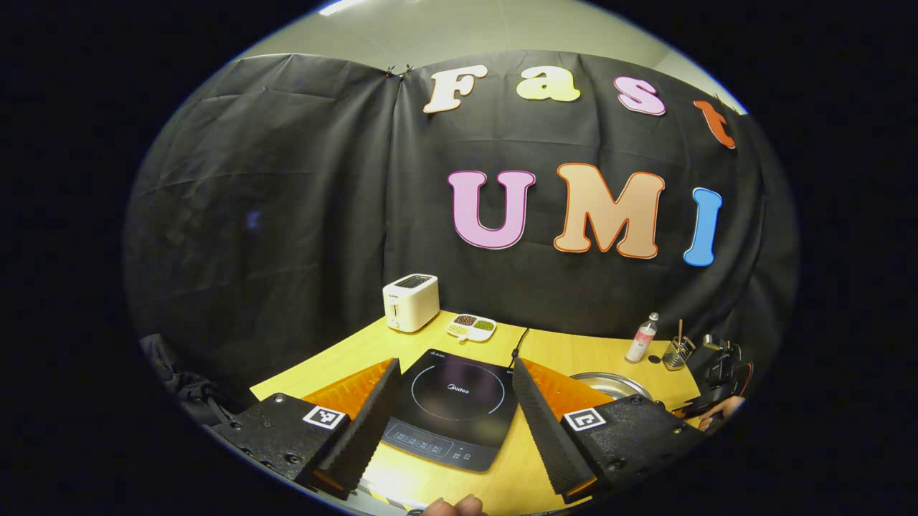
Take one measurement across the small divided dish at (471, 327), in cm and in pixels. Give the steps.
Physical size ≈ 16.3 cm
Opposite edges: (447, 326), (495, 329)
Apparent size = √((495 − 447)² + (329 − 326)²) = 48 px
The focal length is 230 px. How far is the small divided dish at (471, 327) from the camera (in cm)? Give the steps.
Depth = focal length × physical size / apparent size = 230 × 16.3 / 48 = 78.1 cm
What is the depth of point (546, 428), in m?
0.07
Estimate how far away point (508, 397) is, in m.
0.37
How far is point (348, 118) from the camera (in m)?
0.68
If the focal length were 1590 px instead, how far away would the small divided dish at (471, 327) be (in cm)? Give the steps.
Depth = focal length × physical size / apparent size = 1590 × 16.3 / 48 = 539.9 cm
